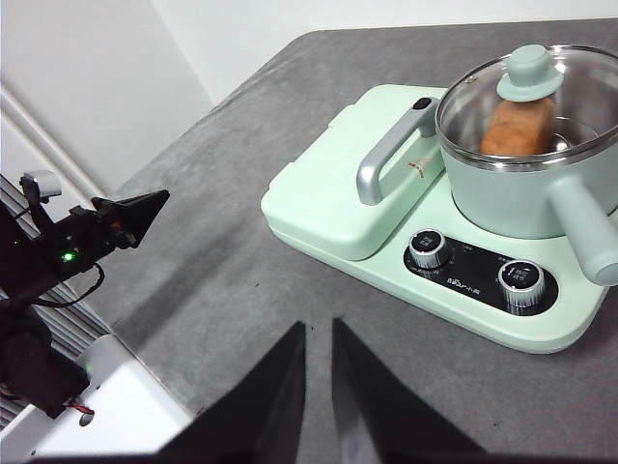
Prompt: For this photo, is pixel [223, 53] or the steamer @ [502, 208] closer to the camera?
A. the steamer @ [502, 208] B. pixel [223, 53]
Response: A

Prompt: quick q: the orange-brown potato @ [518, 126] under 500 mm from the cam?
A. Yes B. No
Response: A

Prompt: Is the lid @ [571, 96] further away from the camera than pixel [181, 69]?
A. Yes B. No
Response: B

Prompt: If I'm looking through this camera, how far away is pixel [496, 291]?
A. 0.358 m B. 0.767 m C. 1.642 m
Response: A

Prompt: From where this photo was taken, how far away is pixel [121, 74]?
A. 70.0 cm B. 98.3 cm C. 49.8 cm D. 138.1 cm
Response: D

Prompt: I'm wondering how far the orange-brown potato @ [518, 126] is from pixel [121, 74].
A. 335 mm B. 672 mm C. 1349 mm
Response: C

